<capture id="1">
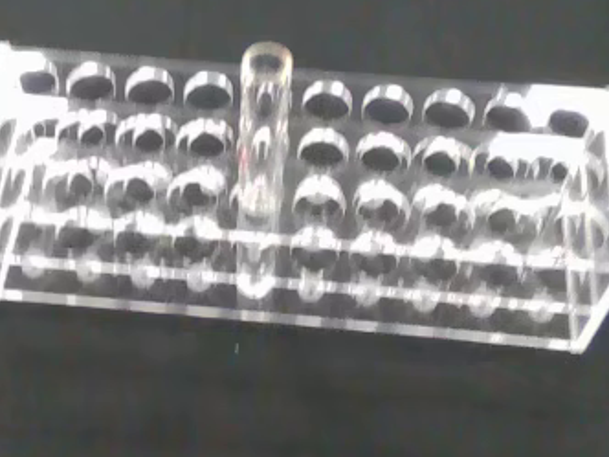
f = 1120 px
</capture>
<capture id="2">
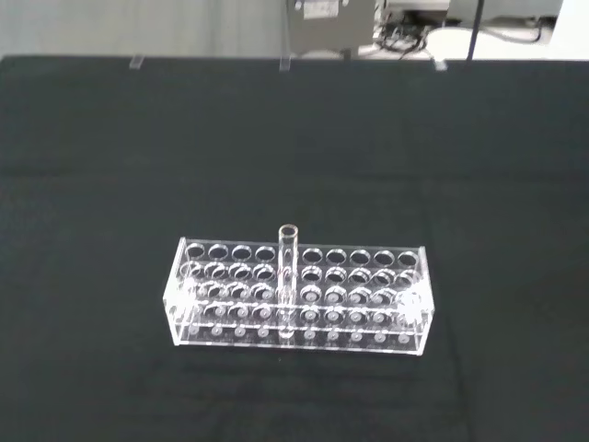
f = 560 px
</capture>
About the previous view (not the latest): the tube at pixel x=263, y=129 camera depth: 39.8 centimetres
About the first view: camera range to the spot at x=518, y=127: 49.2 centimetres
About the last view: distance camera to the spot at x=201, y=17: 187.9 centimetres
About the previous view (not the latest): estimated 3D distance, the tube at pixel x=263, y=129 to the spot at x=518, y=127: 14.3 centimetres
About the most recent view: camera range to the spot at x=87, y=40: 183.0 centimetres
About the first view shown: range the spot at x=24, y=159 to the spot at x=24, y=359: 8.2 centimetres
